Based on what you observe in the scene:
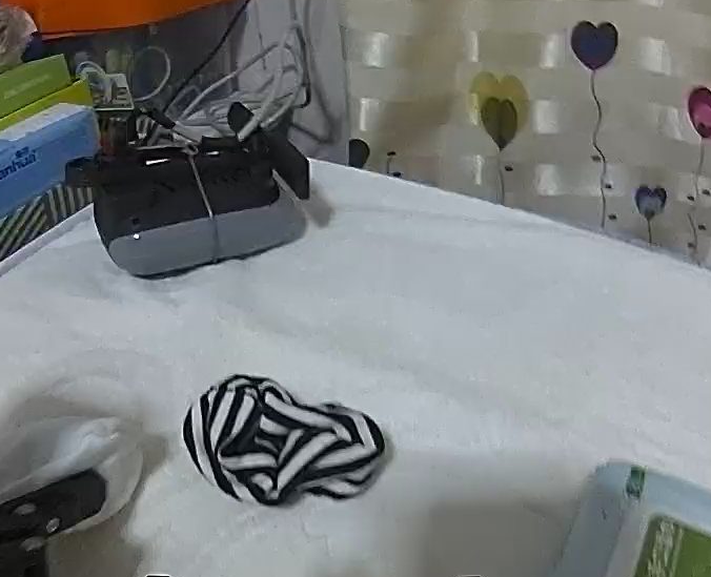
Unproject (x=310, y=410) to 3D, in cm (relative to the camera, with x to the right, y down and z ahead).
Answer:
(-1.9, 5.1, 26.9)

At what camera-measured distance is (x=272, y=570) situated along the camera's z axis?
0.783 ft

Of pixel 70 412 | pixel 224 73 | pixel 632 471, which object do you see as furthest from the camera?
pixel 224 73

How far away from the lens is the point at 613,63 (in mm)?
522

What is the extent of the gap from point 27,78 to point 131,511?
0.478 metres

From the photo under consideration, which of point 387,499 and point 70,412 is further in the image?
point 70,412

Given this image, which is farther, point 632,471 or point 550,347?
point 550,347

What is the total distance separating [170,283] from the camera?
0.418 metres

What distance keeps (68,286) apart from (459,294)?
0.264 meters

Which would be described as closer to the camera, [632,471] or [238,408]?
[632,471]

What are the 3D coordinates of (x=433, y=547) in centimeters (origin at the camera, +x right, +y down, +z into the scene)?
(3.3, 10.3, 24.6)

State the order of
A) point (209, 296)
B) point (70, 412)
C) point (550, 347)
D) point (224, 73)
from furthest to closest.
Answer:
point (224, 73) > point (209, 296) > point (550, 347) > point (70, 412)

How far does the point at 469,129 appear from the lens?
1.968ft

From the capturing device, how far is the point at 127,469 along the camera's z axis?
0.861 feet

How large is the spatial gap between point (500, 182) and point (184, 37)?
1.373ft

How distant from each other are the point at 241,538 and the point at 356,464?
0.058 metres

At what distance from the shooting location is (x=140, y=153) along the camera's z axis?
0.415m

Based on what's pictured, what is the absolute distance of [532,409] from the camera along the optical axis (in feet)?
1.013

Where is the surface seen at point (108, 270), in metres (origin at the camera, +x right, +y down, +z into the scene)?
(-0.174, -0.018, 0.440)

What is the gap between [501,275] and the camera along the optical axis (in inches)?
15.99

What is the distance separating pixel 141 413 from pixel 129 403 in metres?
0.012

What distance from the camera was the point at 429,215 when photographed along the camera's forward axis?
18.62 inches

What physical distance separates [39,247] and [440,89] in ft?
1.236
